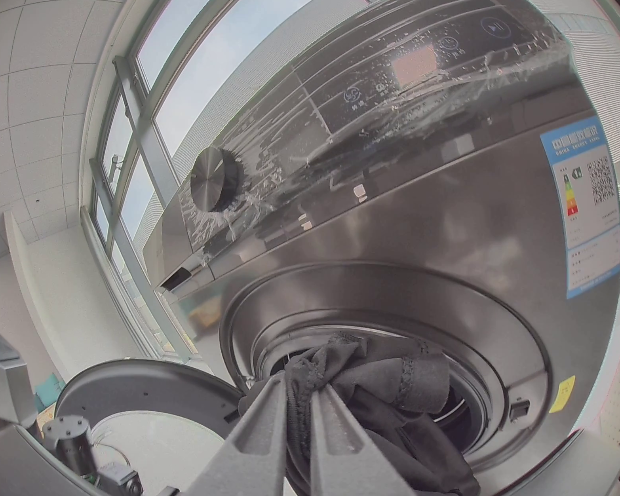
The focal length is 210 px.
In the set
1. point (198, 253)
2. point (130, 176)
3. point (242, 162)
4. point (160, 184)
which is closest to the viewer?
point (242, 162)

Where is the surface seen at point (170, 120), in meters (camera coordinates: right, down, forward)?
(-0.938, -0.911, 1.112)

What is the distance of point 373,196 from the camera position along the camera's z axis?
128 millimetres

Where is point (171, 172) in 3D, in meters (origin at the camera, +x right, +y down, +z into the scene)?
(-0.927, -0.535, 1.183)

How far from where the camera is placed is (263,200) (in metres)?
0.156

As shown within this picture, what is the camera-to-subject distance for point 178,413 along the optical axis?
0.747 feet

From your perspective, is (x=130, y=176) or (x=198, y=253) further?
(x=130, y=176)

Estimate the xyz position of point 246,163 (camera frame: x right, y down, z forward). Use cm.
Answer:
(-5.0, -7.0, 15.8)

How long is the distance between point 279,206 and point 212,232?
0.085 metres

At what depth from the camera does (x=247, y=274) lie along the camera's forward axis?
0.663 ft

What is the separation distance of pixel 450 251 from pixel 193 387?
373 mm

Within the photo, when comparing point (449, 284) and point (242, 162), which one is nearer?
point (449, 284)

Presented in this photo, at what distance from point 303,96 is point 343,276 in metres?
0.136

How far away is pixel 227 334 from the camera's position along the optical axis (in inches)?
10.71

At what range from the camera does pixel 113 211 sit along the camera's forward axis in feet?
6.252

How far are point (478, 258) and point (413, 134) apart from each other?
0.282 ft

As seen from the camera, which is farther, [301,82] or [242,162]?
[242,162]

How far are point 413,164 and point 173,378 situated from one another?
39.2cm

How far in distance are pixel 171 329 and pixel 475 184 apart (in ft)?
9.113

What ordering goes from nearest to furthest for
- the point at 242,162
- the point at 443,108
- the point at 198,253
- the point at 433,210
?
the point at 443,108 < the point at 433,210 < the point at 242,162 < the point at 198,253

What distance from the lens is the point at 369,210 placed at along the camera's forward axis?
0.133 m

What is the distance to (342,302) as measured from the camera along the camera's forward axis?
17.5cm

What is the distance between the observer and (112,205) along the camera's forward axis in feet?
6.231
